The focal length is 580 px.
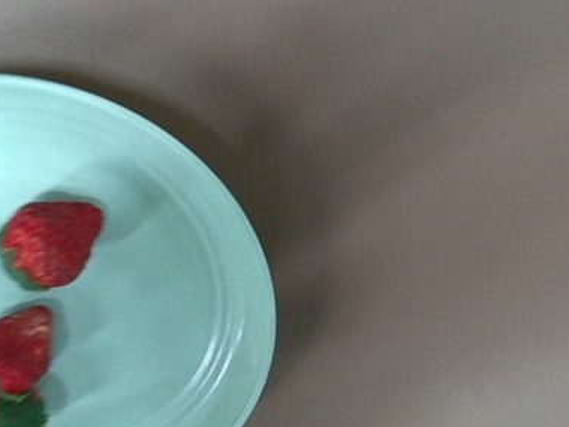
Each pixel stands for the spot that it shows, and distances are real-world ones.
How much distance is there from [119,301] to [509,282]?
170mm

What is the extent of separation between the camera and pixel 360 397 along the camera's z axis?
0.278 meters

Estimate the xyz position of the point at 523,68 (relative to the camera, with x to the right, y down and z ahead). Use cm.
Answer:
(8.9, -5.4, 23.1)

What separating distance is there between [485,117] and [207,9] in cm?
11.4

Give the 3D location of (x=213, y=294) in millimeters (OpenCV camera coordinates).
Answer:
(-29, 33, 234)

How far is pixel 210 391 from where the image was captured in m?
0.247

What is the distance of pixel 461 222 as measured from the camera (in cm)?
25.2

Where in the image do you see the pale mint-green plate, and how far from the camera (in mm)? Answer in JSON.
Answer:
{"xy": [178, 243], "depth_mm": 226}

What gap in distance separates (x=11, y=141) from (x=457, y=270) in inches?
7.46

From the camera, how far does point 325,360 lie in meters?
0.267

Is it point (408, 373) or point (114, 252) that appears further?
point (408, 373)

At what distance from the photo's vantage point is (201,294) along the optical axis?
0.769ft

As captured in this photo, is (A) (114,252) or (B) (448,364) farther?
(B) (448,364)

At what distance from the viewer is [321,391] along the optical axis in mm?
273

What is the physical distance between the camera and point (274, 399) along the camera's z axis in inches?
10.64

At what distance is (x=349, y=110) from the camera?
22.5 cm

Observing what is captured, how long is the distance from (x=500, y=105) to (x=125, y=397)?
19.7 centimetres

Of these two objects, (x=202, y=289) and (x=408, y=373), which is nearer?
(x=202, y=289)
